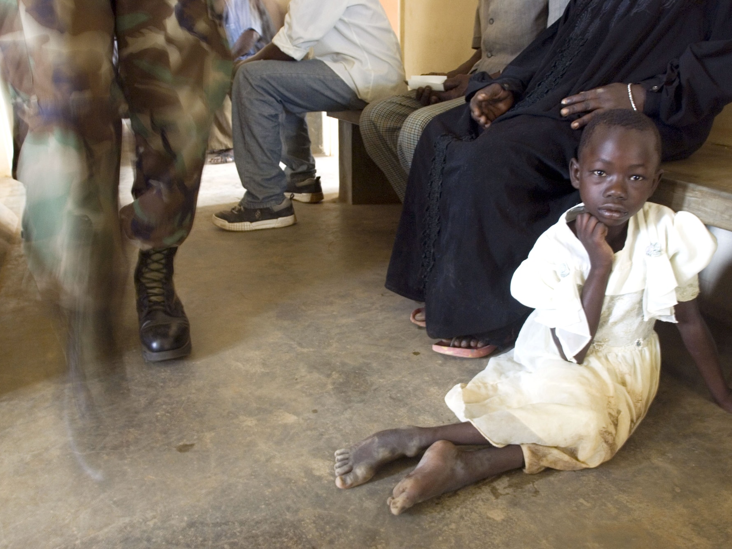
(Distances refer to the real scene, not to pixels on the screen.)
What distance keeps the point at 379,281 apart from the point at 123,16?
4.09 feet

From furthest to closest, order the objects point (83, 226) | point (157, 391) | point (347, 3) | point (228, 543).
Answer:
point (347, 3) → point (157, 391) → point (228, 543) → point (83, 226)

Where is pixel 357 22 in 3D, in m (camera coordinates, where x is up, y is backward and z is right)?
(1.14, -2.77, -0.04)

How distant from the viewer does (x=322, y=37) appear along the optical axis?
9.08 feet

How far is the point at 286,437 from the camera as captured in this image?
1.30 meters

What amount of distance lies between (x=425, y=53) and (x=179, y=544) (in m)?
3.12

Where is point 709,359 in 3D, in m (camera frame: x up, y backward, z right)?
(-0.19, -1.36, 0.77)

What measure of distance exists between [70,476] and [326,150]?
3.83 metres

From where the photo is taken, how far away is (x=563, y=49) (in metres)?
1.80

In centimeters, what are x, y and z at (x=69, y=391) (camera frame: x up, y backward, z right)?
(-28, -146, -70)

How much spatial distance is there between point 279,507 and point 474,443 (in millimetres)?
403

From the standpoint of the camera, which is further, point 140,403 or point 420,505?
point 140,403

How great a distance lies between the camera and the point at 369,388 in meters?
1.49

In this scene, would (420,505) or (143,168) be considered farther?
(143,168)

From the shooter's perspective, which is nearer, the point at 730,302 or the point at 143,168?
the point at 143,168

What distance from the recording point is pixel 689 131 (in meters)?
1.61

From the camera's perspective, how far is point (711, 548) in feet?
3.29

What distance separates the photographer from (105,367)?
1112 millimetres

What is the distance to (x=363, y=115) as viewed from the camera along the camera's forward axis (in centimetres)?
246

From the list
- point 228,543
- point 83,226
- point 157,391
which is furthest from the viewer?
point 157,391

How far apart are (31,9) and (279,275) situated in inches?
56.5

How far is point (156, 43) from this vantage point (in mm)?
1218

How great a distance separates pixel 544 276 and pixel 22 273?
1.81m
